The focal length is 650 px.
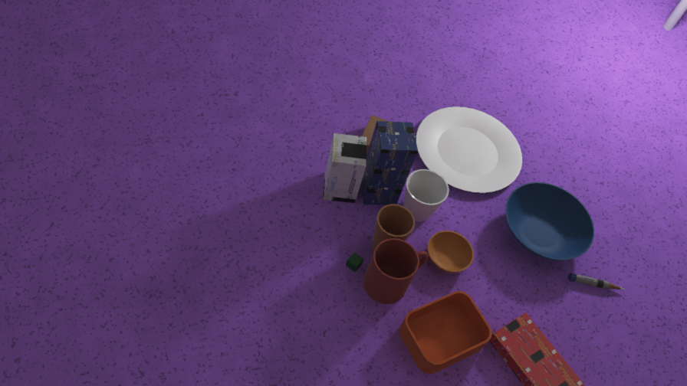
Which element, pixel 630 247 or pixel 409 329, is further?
pixel 630 247

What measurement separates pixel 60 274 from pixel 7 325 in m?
0.121

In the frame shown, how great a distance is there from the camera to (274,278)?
4.036 ft

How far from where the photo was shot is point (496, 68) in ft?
5.478

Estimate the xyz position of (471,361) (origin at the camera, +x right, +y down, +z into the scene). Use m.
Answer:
(0.237, 0.310, 1.196)

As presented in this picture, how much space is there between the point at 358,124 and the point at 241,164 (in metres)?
0.291

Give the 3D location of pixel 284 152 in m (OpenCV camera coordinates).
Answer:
(-0.127, -0.089, 1.407)

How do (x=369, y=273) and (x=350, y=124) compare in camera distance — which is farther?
(x=350, y=124)

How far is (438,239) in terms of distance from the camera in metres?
1.322

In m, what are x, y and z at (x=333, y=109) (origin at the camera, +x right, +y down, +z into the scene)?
(-0.022, -0.192, 1.500)

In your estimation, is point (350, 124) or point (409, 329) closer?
point (409, 329)

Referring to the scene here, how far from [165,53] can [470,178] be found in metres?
0.762

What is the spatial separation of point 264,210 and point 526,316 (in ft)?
1.805

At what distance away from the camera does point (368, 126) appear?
1.430 m

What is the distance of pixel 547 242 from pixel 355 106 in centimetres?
52.9

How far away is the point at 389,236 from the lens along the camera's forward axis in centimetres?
120.6

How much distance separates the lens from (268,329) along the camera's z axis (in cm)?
117.0

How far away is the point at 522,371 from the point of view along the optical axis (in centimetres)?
116.9

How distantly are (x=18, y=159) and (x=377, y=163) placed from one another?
71.5 cm

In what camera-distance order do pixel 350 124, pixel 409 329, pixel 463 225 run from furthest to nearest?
1. pixel 350 124
2. pixel 463 225
3. pixel 409 329

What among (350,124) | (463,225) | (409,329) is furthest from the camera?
(350,124)

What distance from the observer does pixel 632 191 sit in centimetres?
150.0

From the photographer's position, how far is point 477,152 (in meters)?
1.489
